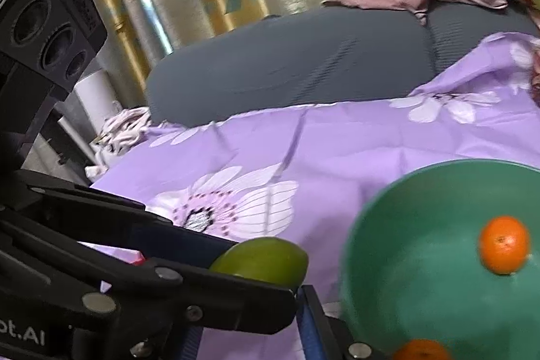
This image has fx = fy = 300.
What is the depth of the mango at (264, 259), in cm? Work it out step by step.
True size ≈ 3.4 cm
Endpoints: (227, 250), (307, 269)
Size in pixels = sqrt((307 - 227)^2 + (269 - 250)^2) = 82 px
Distance = focal length * true size / size in pixels = 300 * 3.4 / 82 = 12.4 cm
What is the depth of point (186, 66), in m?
0.723
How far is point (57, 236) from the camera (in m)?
0.070
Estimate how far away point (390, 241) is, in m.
0.206
